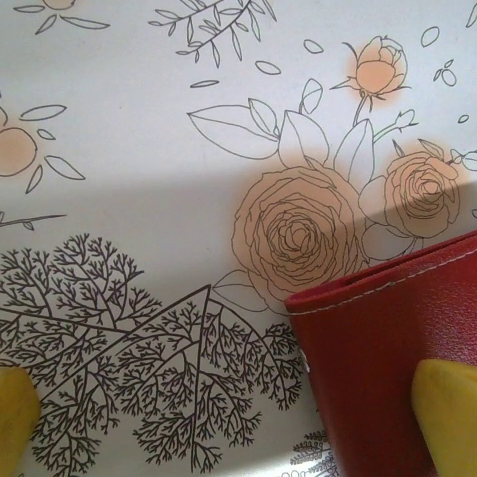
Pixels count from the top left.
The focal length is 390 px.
**Question:** Looking at this frame, how far are the fingertips from the red card holder seen at (449,301)?
[A] 0.117 m [B] 0.031 m [C] 0.060 m
**Answer:** [C] 0.060 m

